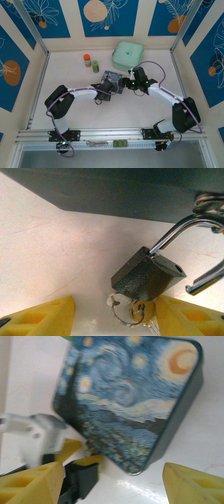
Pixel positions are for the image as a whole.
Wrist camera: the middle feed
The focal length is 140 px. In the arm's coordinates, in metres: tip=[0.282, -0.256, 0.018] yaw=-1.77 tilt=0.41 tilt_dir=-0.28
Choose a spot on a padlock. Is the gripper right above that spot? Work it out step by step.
Padlock: at (147, 278)
Where the gripper would land: (114, 303)
Gap right in the picture ≈ 0.016 m
Gap up in the picture ≈ 0.023 m
Picture right, in the arm's axes = (cos(yaw), sin(yaw)) = (cos(-1.77), sin(-1.77)) = (-0.198, -0.980)
Picture up, in the arm's axes = (-sin(yaw), cos(yaw)) = (0.980, -0.198)
Move = gap right × picture right + gap up × picture up = 0.016 × (-0.198, -0.980) + 0.023 × (0.980, -0.198) = (0.019, -0.020) m
Goal = tip + move = (0.282, -0.256) + (0.019, -0.020) = (0.301, -0.276) m
Length of the move = √(0.019² + (-0.020)²) = 0.028 m
Lined up (within 0.02 m)? 0.028 ≥ 0.02, so no
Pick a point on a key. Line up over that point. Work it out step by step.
Key: at (141, 311)
Where the gripper would land: (114, 303)
Gap right in the picture ≈ 0.017 m
Gap up in the picture ≈ -0.003 m
Picture right, in the arm's axes = (cos(yaw), sin(yaw)) = (cos(-1.77), sin(-1.77)) = (-0.198, -0.980)
Picture up, in the arm's axes = (-sin(yaw), cos(yaw)) = (0.980, -0.198)
Move = gap right × picture right + gap up × picture up = 0.017 × (-0.198, -0.980) + (-0.003) × (0.980, -0.198) = (-0.006, -0.016) m
Goal = tip + move = (0.282, -0.256) + (-0.006, -0.016) = (0.276, -0.272) m
Length of the move = √((-0.006)² + (-0.016)²) = 0.017 m
Lined up to begin with (within 0.02 m)? 0.017 < 0.02, so yes
